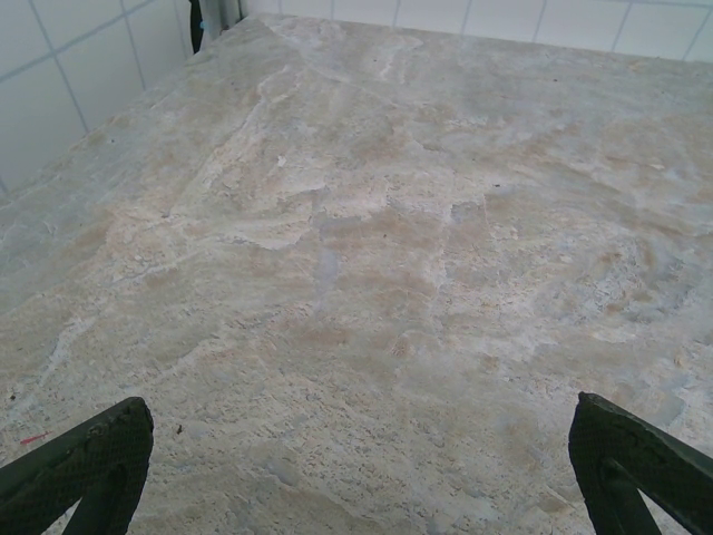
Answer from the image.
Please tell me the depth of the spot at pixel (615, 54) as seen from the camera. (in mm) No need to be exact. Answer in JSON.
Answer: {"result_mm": 408}
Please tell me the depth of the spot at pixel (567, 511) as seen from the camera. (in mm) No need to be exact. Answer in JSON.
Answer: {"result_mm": 129}
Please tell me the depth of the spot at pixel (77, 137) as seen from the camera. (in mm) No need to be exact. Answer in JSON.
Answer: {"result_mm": 336}
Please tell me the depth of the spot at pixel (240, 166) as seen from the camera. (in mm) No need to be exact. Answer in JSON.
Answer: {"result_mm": 251}
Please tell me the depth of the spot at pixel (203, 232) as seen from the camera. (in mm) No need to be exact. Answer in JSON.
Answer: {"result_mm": 210}
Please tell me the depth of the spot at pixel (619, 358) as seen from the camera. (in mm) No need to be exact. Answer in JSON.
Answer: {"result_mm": 167}
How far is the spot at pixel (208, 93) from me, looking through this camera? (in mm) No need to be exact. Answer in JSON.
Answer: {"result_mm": 318}
